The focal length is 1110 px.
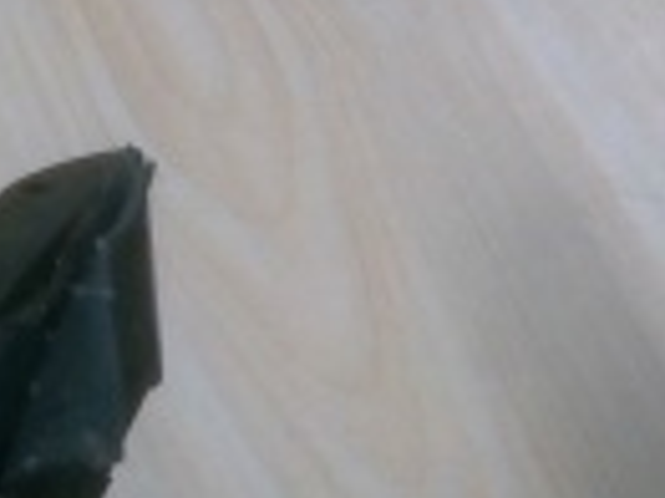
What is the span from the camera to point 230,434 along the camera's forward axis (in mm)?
167

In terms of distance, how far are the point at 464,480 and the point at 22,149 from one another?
0.296ft

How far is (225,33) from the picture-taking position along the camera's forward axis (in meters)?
0.187

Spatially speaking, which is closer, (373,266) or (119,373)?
(119,373)

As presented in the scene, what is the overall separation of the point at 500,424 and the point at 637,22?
0.067 m

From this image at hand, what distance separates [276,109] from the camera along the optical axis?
0.180m

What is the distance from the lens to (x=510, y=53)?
0.175 m

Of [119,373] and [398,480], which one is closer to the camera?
[119,373]

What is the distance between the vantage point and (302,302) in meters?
0.170

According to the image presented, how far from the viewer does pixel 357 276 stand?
0.169 meters

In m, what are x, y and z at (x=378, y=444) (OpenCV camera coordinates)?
(0.007, 0.028, 0.162)

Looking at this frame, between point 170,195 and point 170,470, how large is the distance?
0.042 meters

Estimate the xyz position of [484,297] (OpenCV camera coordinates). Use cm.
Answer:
(2.3, 0.7, 16.4)

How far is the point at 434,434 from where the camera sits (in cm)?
16.0

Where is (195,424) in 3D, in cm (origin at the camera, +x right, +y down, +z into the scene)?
(-1.9, 2.5, 16.8)

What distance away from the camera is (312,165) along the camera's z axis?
0.578 ft

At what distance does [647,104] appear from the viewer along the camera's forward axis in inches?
6.59

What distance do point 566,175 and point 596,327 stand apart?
24mm

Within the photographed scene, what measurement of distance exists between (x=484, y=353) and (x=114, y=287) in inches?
3.30

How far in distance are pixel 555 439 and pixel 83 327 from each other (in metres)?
0.090
